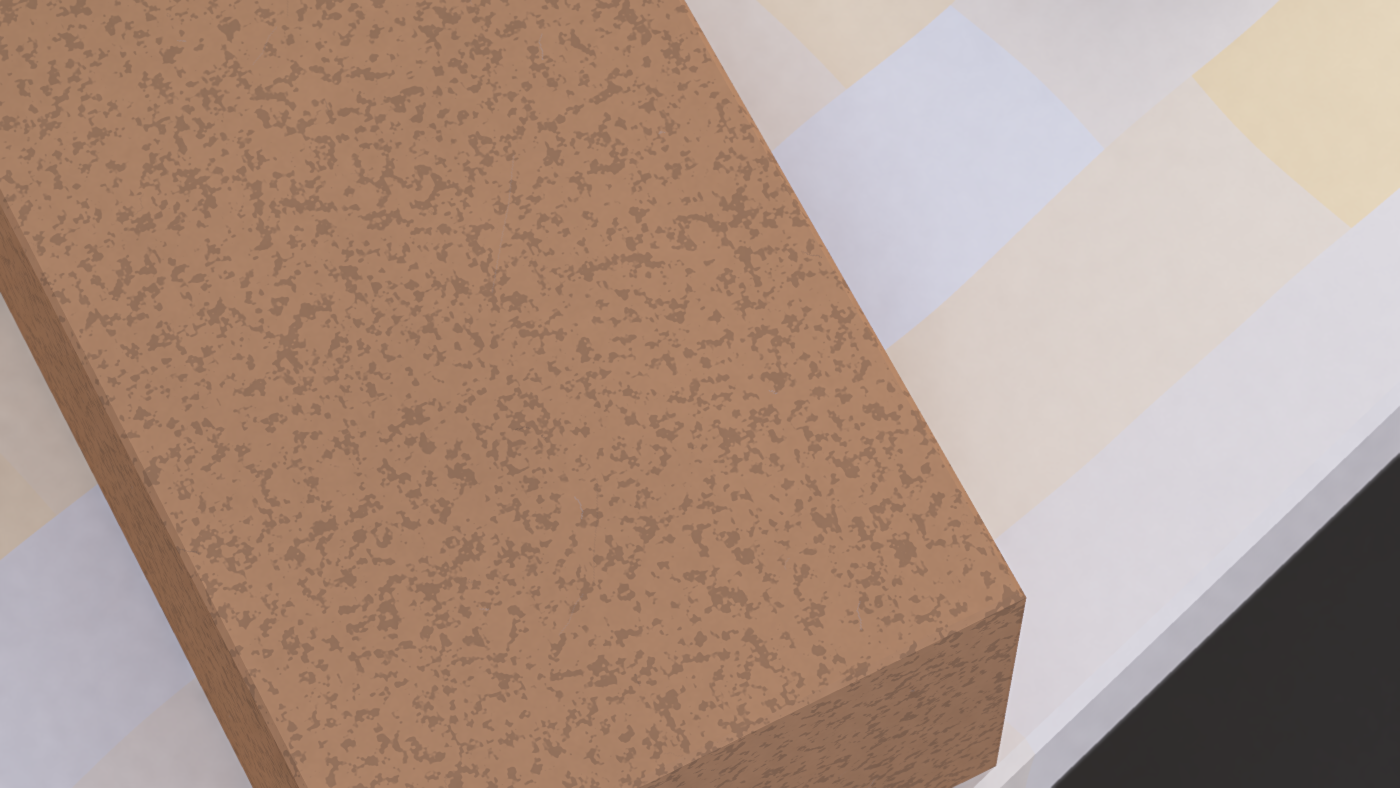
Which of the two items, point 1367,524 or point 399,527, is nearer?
point 399,527

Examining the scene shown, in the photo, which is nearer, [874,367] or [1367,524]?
[874,367]

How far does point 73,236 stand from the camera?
64.0cm

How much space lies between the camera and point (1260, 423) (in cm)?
70.1

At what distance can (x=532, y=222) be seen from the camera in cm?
64.1

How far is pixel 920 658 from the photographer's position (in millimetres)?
625

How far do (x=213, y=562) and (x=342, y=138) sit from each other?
55 millimetres

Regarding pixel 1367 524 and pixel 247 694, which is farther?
pixel 1367 524

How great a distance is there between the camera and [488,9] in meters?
0.651

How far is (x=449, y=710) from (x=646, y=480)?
0.118ft

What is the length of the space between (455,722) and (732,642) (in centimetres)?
3.3

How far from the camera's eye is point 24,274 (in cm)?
65.5

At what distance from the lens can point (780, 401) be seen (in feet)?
2.076

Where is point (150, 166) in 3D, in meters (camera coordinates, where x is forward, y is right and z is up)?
(0.643, -0.065, 0.027)

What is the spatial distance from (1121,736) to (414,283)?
2.397 ft

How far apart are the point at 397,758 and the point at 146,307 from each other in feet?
0.208

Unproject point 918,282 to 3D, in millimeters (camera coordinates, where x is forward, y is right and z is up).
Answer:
(708, 28, 15)

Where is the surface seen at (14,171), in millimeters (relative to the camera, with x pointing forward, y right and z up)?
(643, -81, 26)

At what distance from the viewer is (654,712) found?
0.618 metres

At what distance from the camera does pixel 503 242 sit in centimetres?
64.0

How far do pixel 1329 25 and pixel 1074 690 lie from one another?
0.328 feet
